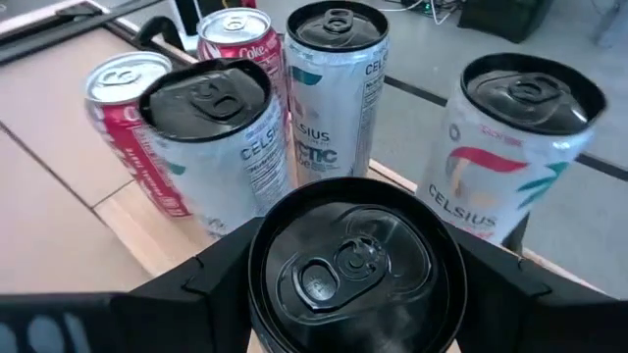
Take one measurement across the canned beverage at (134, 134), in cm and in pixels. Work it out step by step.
Physical size ≈ 9.4 cm
Endpoints: (124, 53), (141, 187)
Size in the image = √((141 − 124)² + (187 − 53)²) = 135 px
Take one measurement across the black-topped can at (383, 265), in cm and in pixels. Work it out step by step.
Physical size ≈ 5.5 cm
Endpoints: (249, 265), (463, 265)
Size in the image = 463 − 249 = 214 px
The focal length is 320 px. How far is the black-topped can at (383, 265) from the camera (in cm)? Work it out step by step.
Depth = focal length × physical size / size in the image = 320 × 5.5 / 214 = 8.2 cm
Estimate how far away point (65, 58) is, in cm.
53.0
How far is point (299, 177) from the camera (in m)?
0.248
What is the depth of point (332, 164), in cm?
20.9
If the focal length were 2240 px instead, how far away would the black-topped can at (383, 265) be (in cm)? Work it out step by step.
Depth = focal length × physical size / size in the image = 2240 × 5.5 / 214 = 57.6 cm
